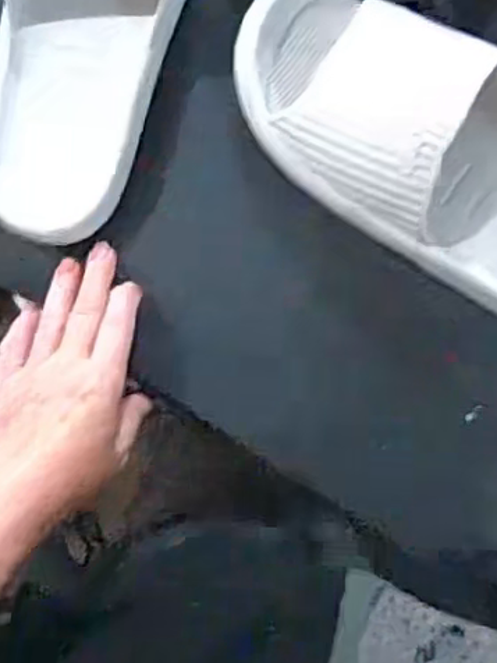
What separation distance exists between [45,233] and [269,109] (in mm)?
151

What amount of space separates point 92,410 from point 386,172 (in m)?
0.207

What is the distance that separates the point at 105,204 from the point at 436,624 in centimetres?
28.9

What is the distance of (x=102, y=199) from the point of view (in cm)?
49.2

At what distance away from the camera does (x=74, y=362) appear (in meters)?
0.457

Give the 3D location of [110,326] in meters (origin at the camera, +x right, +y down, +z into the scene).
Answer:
(-0.077, -0.005, 0.472)

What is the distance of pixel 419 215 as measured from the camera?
47.0 centimetres

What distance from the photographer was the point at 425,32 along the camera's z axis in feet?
1.514

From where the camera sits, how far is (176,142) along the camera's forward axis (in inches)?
20.37

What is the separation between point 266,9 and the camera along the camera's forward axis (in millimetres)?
493

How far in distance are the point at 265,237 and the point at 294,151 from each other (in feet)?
0.221

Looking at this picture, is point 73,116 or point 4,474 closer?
point 4,474

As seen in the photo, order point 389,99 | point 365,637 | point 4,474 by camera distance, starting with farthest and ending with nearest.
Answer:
1. point 389,99
2. point 4,474
3. point 365,637

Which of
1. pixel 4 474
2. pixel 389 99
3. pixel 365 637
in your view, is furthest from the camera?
pixel 389 99

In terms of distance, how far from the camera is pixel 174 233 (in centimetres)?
51.8

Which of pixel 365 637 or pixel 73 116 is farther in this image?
pixel 73 116

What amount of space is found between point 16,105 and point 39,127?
0.019 meters

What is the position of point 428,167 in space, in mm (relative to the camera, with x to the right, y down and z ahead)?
(100, -92, 454)

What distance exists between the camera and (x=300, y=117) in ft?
1.586

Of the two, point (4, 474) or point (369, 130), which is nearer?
point (4, 474)

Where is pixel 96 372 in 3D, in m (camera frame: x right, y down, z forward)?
(-0.081, 0.020, 0.451)

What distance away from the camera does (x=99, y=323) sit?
18.63 inches

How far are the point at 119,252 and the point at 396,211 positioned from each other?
16.7cm
